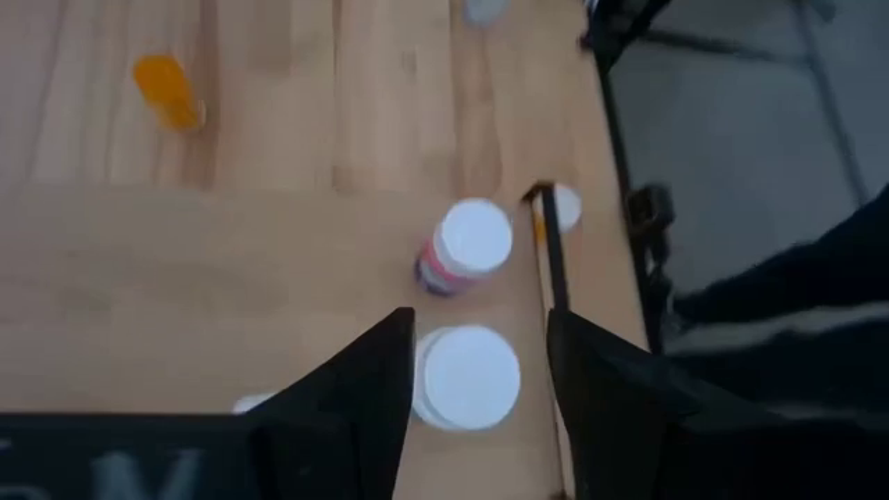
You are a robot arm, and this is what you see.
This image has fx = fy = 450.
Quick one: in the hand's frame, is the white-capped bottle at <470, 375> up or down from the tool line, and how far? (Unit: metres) 0.064 m down
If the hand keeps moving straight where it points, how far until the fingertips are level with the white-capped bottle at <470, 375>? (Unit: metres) 0.073 m
